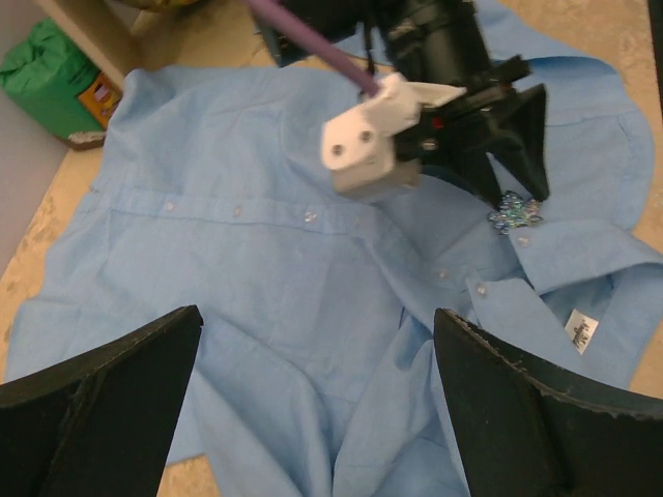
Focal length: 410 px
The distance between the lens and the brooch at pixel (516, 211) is thirty-one centimetres.
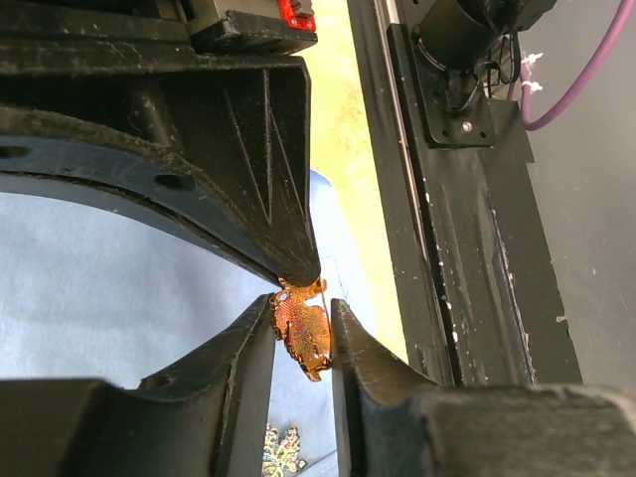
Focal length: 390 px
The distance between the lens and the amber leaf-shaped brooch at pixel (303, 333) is fourteen centimetres.
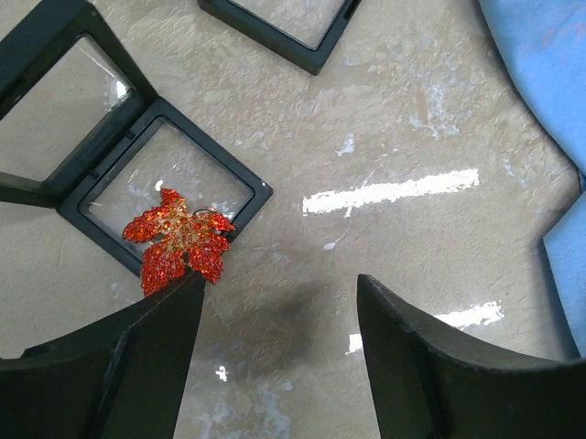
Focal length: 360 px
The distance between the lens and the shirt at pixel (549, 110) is eighteen centimetres.
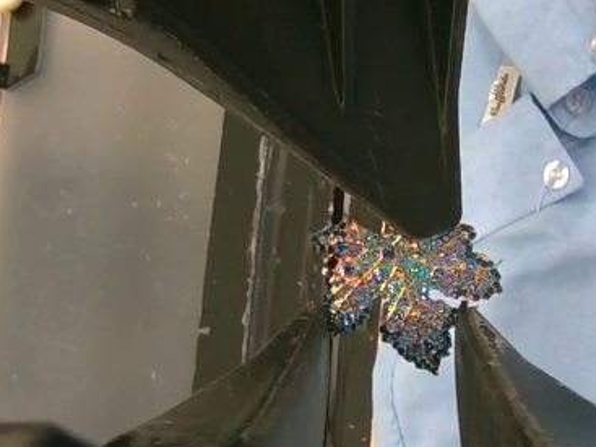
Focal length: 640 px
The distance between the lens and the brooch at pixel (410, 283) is fourteen centimetres.
